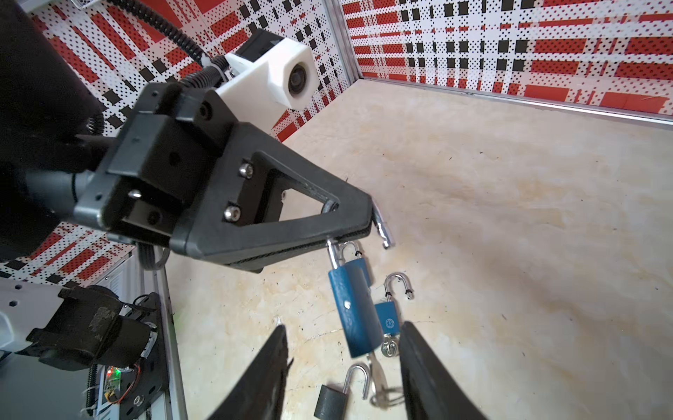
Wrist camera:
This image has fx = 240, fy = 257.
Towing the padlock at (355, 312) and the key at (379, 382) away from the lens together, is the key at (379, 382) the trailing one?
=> no
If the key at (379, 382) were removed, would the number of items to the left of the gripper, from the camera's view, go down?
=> no
